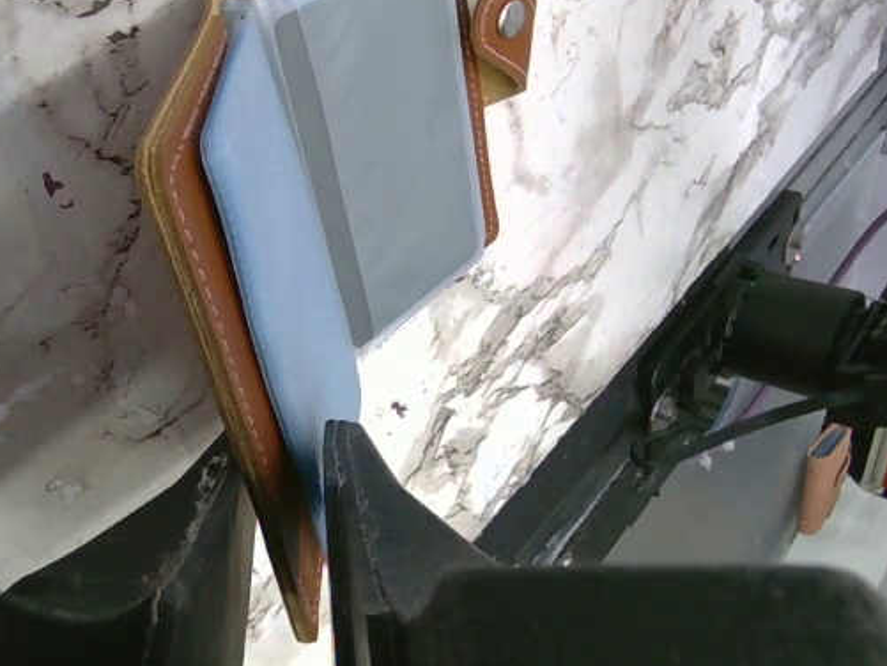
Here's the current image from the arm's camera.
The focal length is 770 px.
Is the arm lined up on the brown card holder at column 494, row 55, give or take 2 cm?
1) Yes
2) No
2
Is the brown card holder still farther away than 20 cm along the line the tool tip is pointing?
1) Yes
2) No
2
